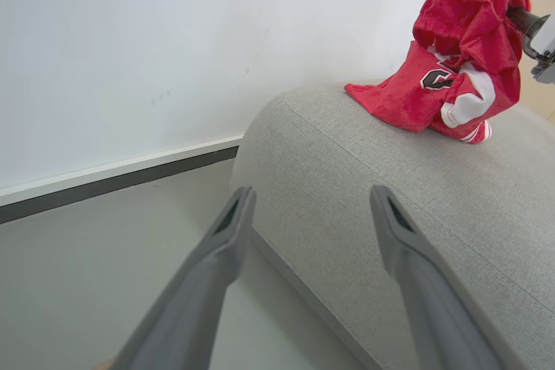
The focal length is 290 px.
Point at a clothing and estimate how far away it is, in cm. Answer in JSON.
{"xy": [452, 86], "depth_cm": 37.5}
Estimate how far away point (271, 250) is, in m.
0.512
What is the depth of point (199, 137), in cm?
69.4
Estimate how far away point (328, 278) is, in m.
0.422
